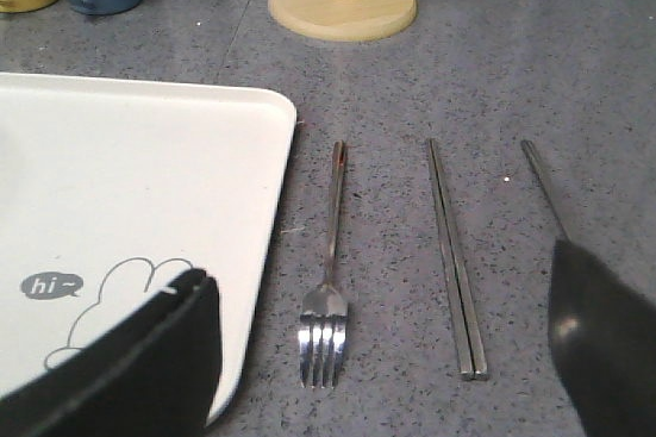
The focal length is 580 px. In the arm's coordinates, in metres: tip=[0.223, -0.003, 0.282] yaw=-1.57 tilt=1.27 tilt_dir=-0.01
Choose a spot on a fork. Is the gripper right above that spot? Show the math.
Fork: at (329, 267)
Going straight down, the gripper lands: below the picture
Gap right in the picture ~ -0.031 m
Gap up in the picture ~ 0.152 m
Picture right, in the arm's axes = (cos(yaw), sin(yaw)) = (cos(-1.57), sin(-1.57)) = (0.001, -1.000)
Picture up, in the arm's axes = (-sin(yaw), cos(yaw)) = (1.000, 0.001)
Move = gap right * picture right + gap up * picture up = -0.031 * (0.001, -1.000) + 0.152 * (1.000, 0.001) = (0.152, 0.031) m
Goal = tip + move = (0.223, -0.003) + (0.152, 0.031) = (0.375, 0.028) m
Length of the move = sqrt(0.152**2 + 0.031**2) = 0.155 m
Lined up (within 0.02 m)? 0.155 >= 0.02, so no
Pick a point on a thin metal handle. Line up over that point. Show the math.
Thin metal handle: at (545, 185)
Going straight down, the gripper lands: below the picture
Gap right in the picture ~ 0.113 m
Gap up in the picture ~ 0.228 m
Picture right, in the arm's axes = (cos(yaw), sin(yaw)) = (cos(-1.57), sin(-1.57)) = (0.001, -1.000)
Picture up, in the arm's axes = (-sin(yaw), cos(yaw)) = (1.000, 0.001)
Move = gap right * picture right + gap up * picture up = 0.113 * (0.001, -1.000) + 0.228 * (1.000, 0.001) = (0.228, -0.113) m
Goal = tip + move = (0.223, -0.003) + (0.228, -0.113) = (0.451, -0.116) m
Length of the move = sqrt(0.228**2 + (-0.113)**2) = 0.254 m
Lined up to begin with (within 0.02 m)? 0.254 >= 0.02, so no
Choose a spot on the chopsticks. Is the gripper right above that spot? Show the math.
Chopsticks: at (455, 257)
Going straight down, the gripper lands: below the picture
Gap right in the picture ~ 0.044 m
Gap up in the picture ~ 0.162 m
Picture right, in the arm's axes = (cos(yaw), sin(yaw)) = (cos(-1.57), sin(-1.57)) = (0.001, -1.000)
Picture up, in the arm's axes = (-sin(yaw), cos(yaw)) = (1.000, 0.001)
Move = gap right * picture right + gap up * picture up = 0.044 * (0.001, -1.000) + 0.162 * (1.000, 0.001) = (0.162, -0.044) m
Goal = tip + move = (0.223, -0.003) + (0.162, -0.044) = (0.385, -0.047) m
Length of the move = sqrt(0.162**2 + (-0.044)**2) = 0.168 m
Lined up (within 0.02 m)? 0.168 >= 0.02, so no
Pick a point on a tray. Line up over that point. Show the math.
Tray: at (143, 160)
Going straight down, the gripper lands: below the picture
Gap right in the picture ~ -0.161 m
Gap up in the picture ~ 0.237 m
Picture right, in the arm's axes = (cos(yaw), sin(yaw)) = (cos(-1.57), sin(-1.57)) = (0.001, -1.000)
Picture up, in the arm's axes = (-sin(yaw), cos(yaw)) = (1.000, 0.001)
Move = gap right * picture right + gap up * picture up = -0.161 * (0.001, -1.000) + 0.237 * (1.000, 0.001) = (0.237, 0.161) m
Goal = tip + move = (0.223, -0.003) + (0.237, 0.161) = (0.460, 0.158) m
Length of the move = sqrt(0.237**2 + 0.161**2) = 0.287 m
Lined up to begin with (within 0.02 m)? 0.287 >= 0.02, so no
